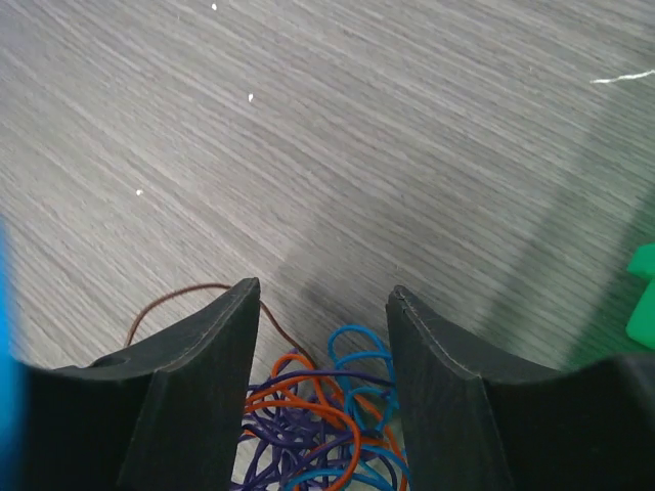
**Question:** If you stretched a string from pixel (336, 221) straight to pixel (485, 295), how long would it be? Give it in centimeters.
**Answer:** 6.8

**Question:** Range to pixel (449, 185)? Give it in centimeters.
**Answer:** 16.7

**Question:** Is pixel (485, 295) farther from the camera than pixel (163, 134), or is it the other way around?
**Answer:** pixel (163, 134)

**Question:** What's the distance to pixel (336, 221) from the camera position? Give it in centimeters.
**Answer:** 17.6

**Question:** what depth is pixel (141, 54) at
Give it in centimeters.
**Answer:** 20.9

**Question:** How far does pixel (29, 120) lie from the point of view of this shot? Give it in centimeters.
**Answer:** 22.1

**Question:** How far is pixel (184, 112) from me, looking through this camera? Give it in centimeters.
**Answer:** 19.9

